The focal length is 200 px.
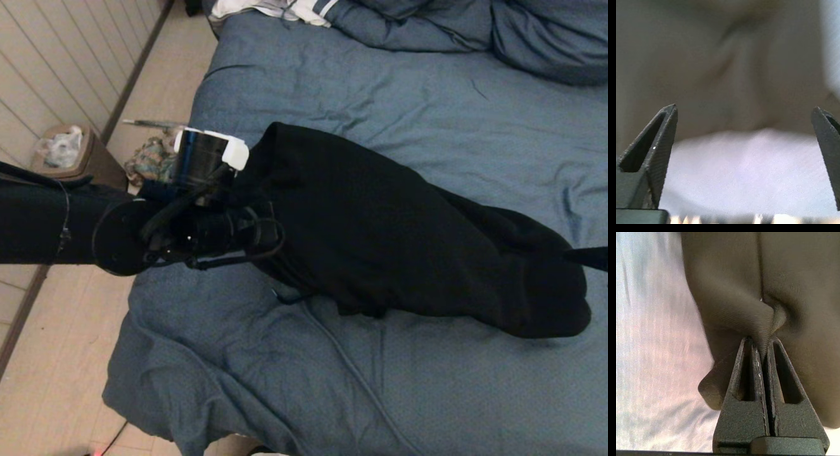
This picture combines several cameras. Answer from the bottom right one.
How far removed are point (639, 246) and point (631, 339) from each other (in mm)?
83

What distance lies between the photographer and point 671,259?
0.613 ft

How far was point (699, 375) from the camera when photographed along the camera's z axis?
23.3 centimetres

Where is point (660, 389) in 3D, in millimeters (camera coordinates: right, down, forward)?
(-73, 49, 225)

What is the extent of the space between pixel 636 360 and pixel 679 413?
0.278 ft

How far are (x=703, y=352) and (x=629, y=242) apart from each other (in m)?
0.121

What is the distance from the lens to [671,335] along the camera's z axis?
214 millimetres

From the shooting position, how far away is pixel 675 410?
242mm

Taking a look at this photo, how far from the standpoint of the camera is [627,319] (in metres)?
0.193

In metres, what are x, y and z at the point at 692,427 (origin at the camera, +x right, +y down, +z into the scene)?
(-0.045, 0.106, 0.261)

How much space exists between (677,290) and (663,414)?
0.140 m

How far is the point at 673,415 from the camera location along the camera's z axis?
0.243 metres

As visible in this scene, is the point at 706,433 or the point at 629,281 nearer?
the point at 629,281

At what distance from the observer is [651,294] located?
19.1 cm

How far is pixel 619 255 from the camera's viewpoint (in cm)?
17.3

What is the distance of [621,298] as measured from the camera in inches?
7.27

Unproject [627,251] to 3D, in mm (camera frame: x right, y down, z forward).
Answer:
(-83, -77, 174)

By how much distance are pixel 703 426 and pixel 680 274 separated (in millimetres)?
188

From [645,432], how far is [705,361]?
0.106m
